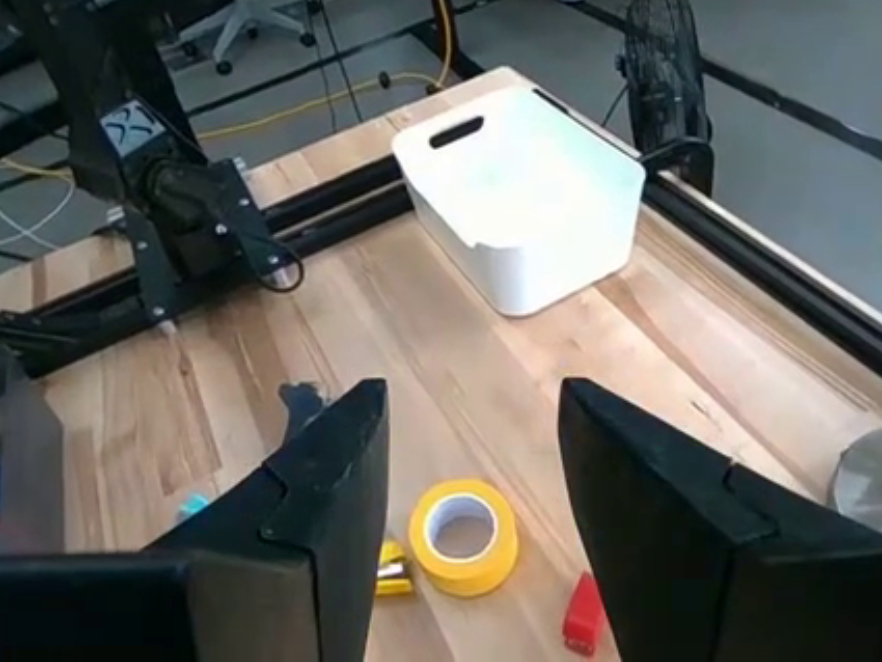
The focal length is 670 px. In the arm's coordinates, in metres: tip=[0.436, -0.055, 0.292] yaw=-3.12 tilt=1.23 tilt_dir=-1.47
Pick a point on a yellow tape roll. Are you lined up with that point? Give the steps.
Yellow tape roll: pixel (463, 536)
Going straight down, the gripper lands: below the image
Gap right in the image ≈ -0.050 m
Gap up in the image ≈ 0.134 m
Image right, in the arm's axes = (cos(yaw), sin(yaw)) = (cos(-3.12), sin(-3.12)) = (-1.000, -0.022)
Image up, in the arm's axes = (-sin(yaw), cos(yaw)) = (0.022, -1.000)
Move = gap right × image right + gap up × image up = -0.050 × (-1.000, -0.022) + 0.134 × (0.022, -1.000) = (0.053, -0.133) m
New position = tip + move = (0.436, -0.055) + (0.053, -0.133) = (0.489, -0.188) m
Length of the move = √(0.053² + (-0.133)²) = 0.143 m
Lined up (within 0.02 m)? 0.143 ≥ 0.02, so no
